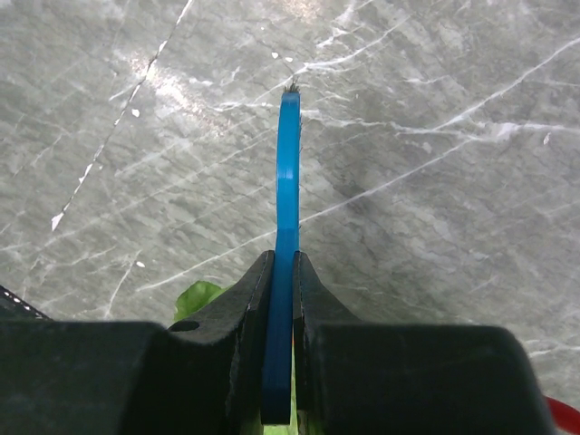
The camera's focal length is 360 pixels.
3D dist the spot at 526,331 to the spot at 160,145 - 14 inches
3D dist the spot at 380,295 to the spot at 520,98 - 8 inches
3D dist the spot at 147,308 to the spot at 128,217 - 4 inches
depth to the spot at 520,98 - 10 inches
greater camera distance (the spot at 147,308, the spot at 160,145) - The spot at 147,308
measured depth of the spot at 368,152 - 11 inches
